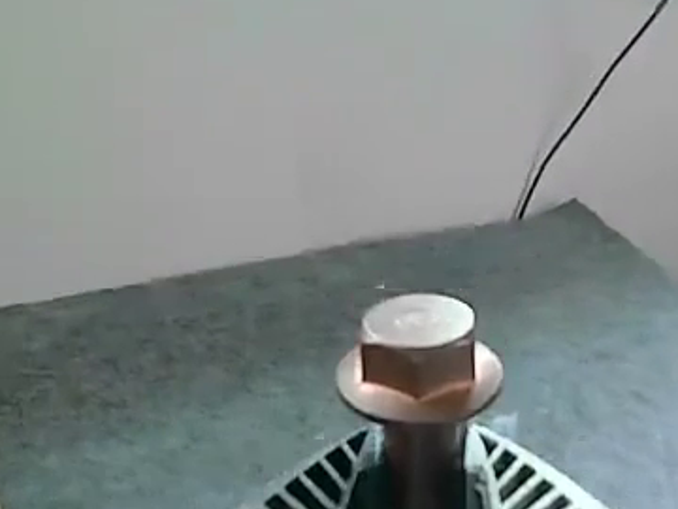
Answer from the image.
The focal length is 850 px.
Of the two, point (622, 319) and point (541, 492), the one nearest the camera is point (541, 492).
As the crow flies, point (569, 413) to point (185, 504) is 225 mm.
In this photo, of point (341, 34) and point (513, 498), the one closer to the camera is point (513, 498).
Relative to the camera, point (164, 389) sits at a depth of 424 mm.
